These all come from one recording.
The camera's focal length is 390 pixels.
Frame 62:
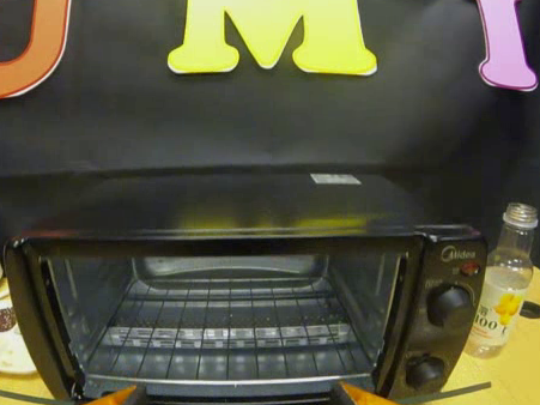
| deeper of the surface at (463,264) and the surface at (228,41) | surface at (228,41) |
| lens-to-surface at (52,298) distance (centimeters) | 23 |
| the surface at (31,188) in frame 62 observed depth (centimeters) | 54 |
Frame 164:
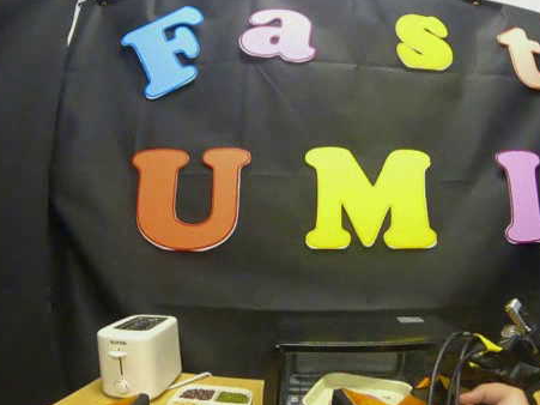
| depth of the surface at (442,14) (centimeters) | 103 |
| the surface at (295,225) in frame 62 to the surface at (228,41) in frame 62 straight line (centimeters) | 45 |
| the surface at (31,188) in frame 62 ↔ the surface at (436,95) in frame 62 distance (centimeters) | 69 |
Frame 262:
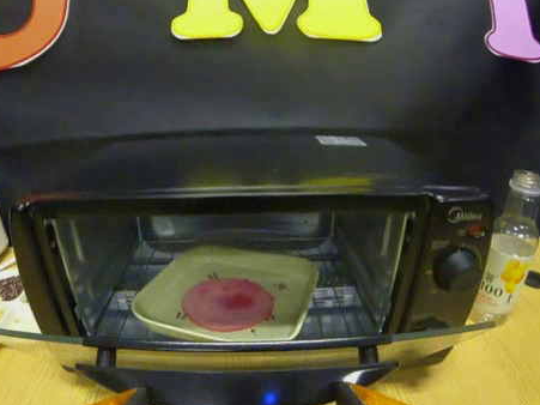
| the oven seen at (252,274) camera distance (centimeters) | 36 |
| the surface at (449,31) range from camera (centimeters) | 54 |
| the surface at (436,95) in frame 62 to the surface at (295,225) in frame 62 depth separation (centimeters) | 35 |
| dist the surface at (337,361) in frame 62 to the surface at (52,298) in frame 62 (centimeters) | 24 |
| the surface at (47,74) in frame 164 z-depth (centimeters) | 90 |
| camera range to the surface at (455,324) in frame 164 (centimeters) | 84 |
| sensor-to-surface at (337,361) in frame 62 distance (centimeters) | 30 |
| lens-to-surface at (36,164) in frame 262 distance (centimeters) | 54 |
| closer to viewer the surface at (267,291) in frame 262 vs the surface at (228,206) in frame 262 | surface at (228,206) in frame 262 |
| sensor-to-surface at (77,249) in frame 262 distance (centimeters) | 26 |
